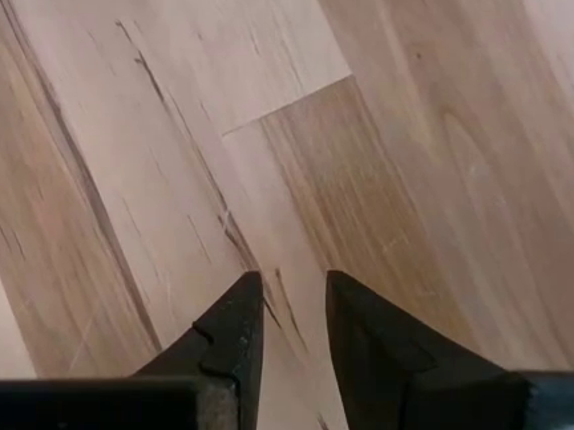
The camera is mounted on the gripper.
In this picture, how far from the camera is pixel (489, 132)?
around 12.7 centimeters
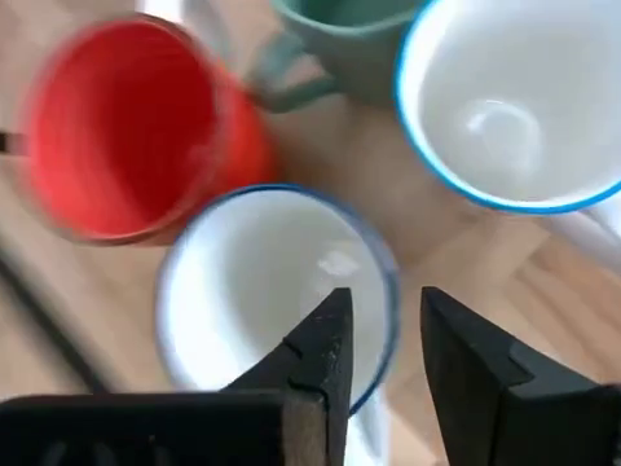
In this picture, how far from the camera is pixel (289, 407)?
around 3.5 centimeters
